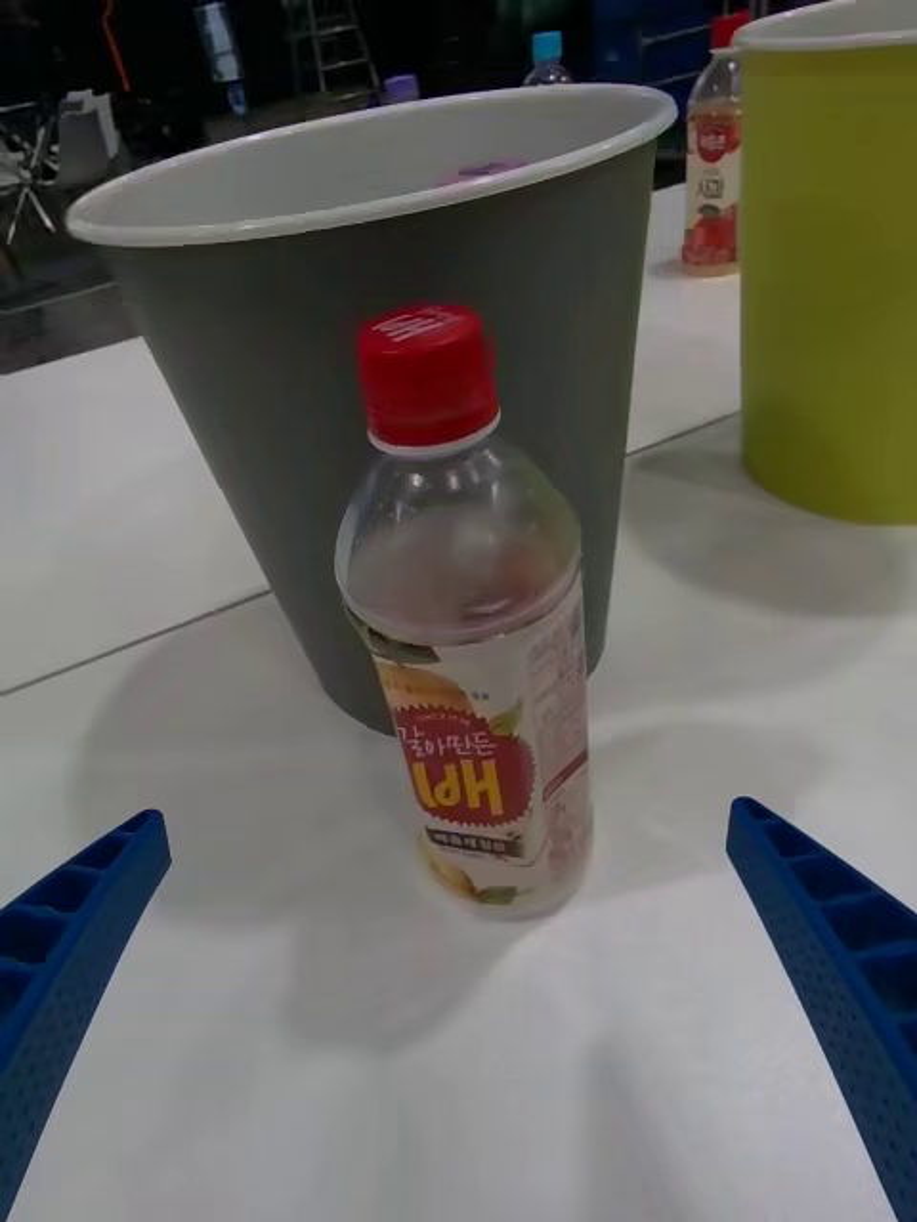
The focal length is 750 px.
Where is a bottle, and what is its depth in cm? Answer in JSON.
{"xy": [469, 650], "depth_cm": 18.8}
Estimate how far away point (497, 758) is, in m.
0.22
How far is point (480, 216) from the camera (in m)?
0.19
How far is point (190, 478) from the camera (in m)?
0.58
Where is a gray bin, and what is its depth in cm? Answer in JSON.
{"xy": [249, 380], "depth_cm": 22.8}
